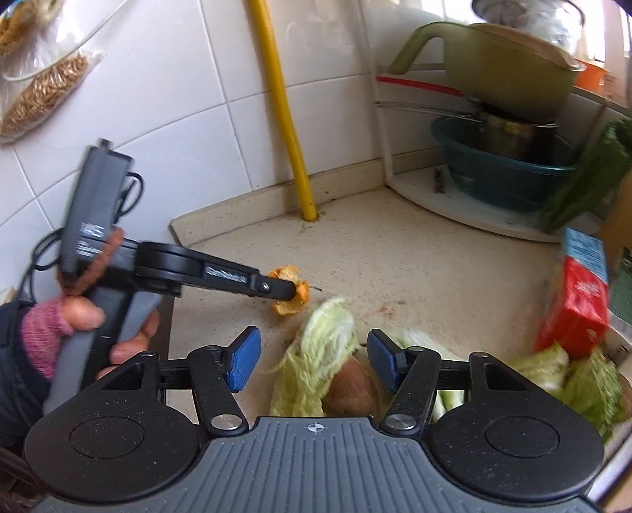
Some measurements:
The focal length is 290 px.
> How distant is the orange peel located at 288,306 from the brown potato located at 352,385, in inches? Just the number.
3.7
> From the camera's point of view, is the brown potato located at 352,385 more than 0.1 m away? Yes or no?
yes
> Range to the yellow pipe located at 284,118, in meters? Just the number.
0.325
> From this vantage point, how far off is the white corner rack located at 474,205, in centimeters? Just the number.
32.8
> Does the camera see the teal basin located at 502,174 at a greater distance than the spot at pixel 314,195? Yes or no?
no
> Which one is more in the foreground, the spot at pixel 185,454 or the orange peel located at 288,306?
spot at pixel 185,454
